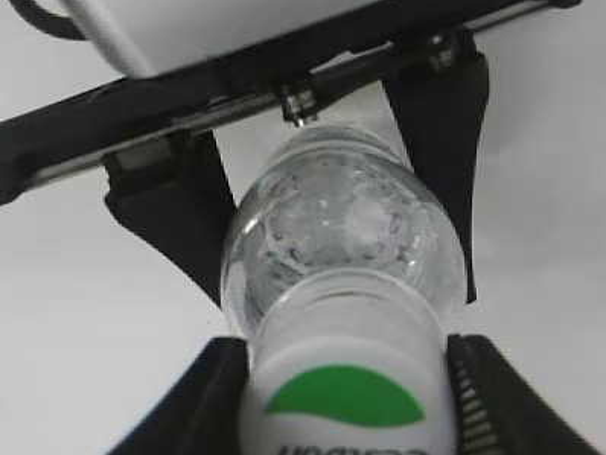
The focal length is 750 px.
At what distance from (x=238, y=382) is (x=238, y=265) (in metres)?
0.067

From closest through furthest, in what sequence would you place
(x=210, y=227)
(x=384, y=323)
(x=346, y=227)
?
(x=384, y=323) → (x=346, y=227) → (x=210, y=227)

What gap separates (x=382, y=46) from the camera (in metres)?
0.188

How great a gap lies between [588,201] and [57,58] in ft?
0.677

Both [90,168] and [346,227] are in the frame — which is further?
[90,168]

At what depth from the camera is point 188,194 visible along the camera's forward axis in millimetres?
191

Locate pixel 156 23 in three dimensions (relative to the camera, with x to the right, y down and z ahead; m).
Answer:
(-0.021, -0.030, 0.111)

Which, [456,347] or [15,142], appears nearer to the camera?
[456,347]

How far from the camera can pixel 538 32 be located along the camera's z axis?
27.4 centimetres

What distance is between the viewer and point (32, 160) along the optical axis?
0.199 meters

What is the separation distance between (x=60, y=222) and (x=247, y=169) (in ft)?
0.245

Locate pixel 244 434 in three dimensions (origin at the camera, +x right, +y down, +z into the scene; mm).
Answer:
(-8, 29, 106)

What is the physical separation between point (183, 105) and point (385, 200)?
55 mm

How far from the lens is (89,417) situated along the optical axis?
0.300 meters

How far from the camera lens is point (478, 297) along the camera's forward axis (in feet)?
0.933

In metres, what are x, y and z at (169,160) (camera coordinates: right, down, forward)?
(-0.035, -0.018, 0.199)

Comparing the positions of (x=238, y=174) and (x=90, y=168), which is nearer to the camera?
(x=90, y=168)

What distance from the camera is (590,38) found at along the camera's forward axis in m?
0.273

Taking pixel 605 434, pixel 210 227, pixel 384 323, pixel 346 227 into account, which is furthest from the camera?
pixel 605 434

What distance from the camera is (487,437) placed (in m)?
0.090

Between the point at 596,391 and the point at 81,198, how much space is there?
21.1cm

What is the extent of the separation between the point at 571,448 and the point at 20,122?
160 mm

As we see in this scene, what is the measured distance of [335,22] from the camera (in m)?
0.169
